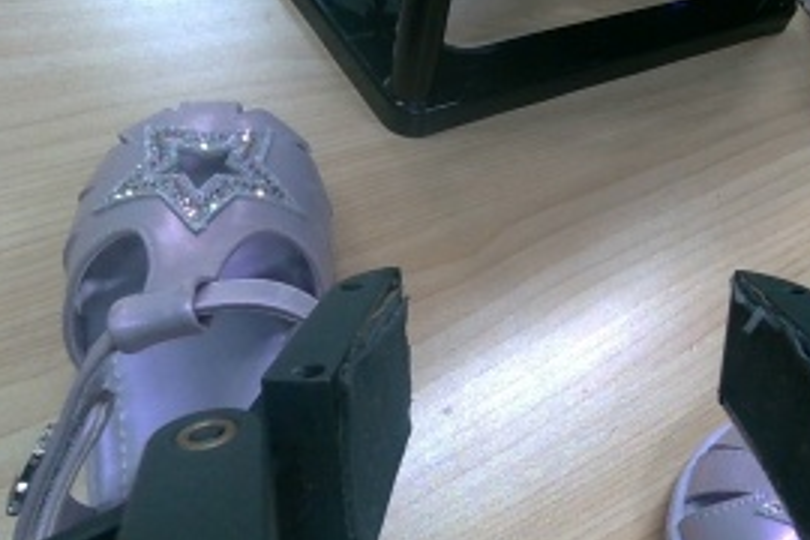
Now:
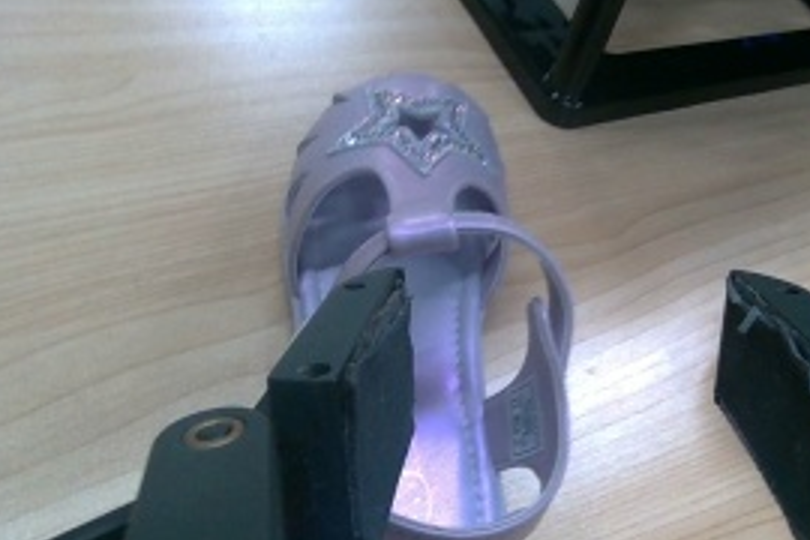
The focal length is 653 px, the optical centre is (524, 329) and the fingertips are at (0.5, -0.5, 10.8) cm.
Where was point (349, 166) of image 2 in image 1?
[113, 227]
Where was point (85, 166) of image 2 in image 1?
out of view
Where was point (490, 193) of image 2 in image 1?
[292, 237]
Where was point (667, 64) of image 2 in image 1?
[532, 52]
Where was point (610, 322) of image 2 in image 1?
[469, 352]
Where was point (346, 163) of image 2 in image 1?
[111, 223]
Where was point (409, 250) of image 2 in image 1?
[140, 343]
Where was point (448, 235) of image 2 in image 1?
[185, 320]
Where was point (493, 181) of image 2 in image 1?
[299, 221]
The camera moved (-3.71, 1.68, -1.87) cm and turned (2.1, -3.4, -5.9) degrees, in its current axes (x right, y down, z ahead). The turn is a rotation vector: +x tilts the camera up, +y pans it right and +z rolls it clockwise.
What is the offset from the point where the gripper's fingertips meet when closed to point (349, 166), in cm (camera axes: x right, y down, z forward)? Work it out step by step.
In image 1: (113, 227)
Lens distortion: small
Without the rotation = (113, 227) rotated by (-2.1, 3.4, 5.9) degrees = (178, 216)
Disparity in x = 178 − 349 = -171 px
Pixels from centre = 178 − 524 = -346 px
Depth = (focal length × move right − pixels from centre × move ahead) / disparity = (653 × (-3.71) − (-346) × (-1.87)) / (-171) = (-2422.63 − 647.02) / (-171) = -3069.65 / (-171) = 18.0 cm
Right of the camera = (x − centre x) × depth / focal length = (349 − 524) × 18.0 / 653 = -4.8 cm
Down from the camera = (y − centre y) × depth / focal length = (166 − 329) × 18.0 / 653 = -4.5 cm
Offset = (right, down, depth) − fingertips = (-4.8, -4.5, 18.0) − (0.5, -0.5, 10.8) = (-5.3, -4.0, 7.2) cm
Between the fingers? no
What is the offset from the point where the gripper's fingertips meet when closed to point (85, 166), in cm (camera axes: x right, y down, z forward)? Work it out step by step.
In image 1: out of view, so can't triangulate
Depth by eye ≈ 20.7 cm
Right of the camera ≈ -14.1 cm
Down from the camera ≈ -5.2 cm
Offset = (right, down, depth) − fingertips = (-14.1, -5.2, 20.7) − (0.5, -0.5, 10.8) = (-14.6, -4.7, 9.9) cm
Between the fingers? no
